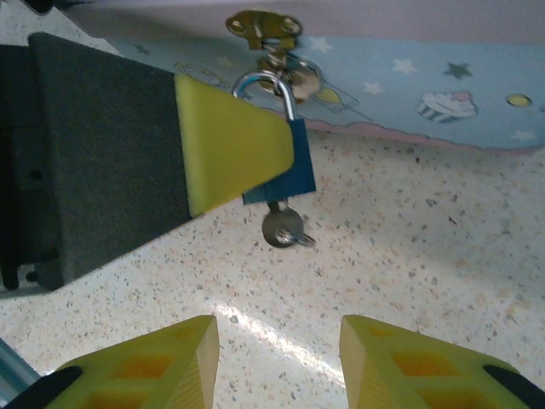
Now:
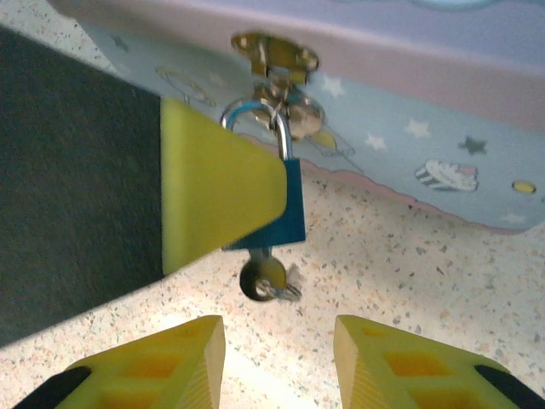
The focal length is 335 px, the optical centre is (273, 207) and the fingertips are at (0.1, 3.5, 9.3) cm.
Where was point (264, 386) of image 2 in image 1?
[290, 345]
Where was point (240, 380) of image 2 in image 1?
[269, 340]
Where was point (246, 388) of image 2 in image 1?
[275, 348]
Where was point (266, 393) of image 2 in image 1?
[293, 351]
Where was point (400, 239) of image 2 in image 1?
[410, 194]
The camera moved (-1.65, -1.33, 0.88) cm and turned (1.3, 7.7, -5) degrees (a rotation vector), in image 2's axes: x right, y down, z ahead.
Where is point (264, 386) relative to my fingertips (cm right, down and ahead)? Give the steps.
Same point in image 1: (290, 345)
Lens distortion: small
Corrected for the turn = (290, 345) rotated by (-1.3, -7.7, 5) degrees = (232, 354)
Shift in x = 232 - 264 = -32 px
Pixels from centre = 232 - 273 = -41 px
Depth = (focal length * move right - pixels from centre * move ahead) / shift = (335 * (-1.65) - (-41) * 0.88) / (-32) = (-552.75 - (-36.08)) / (-32) = -516.67 / (-32) = 16.1 cm
Right of the camera = (x - centre x) * depth / focal length = (264 - 273) * 16.1 / 335 = -0.4 cm
Down from the camera = (y - centre y) * depth / focal length = (386 - 207) * 16.1 / 335 = 8.6 cm
From the fingertips = (right, down, depth) - fingertips = (-0.4, 8.6, 16.1) - (0.1, 3.5, 9.3) = (-0.5, 5.1, 6.8) cm
Would closing now pinch that exact spot? no
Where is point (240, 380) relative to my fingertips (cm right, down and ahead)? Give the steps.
Same point in image 1: (269, 340)
Lens distortion: small
Corrected for the turn = (269, 340) rotated by (-1.3, -7.7, 5) degrees = (211, 348)
Shift in y = 348 - 380 = -32 px
Pixels from centre = 348 - 207 = 141 px
Depth = (focal length * move down - pixels from centre * move ahead) / shift = (335 * (-1.33) - 141 * 0.88) / (-32) = (-445.55 - 124.08) / (-32) = -569.63 / (-32) = 17.8 cm
Right of the camera = (x - centre x) * depth / focal length = (240 - 273) * 17.8 / 335 = -1.8 cm
Down from the camera = (y - centre y) * depth / focal length = (380 - 207) * 17.8 / 335 = 9.2 cm
From the fingertips = (right, down, depth) - fingertips = (-1.8, 9.2, 17.8) - (0.1, 3.5, 9.3) = (-1.9, 5.7, 8.5) cm
Would closing now pinch that exact spot? no
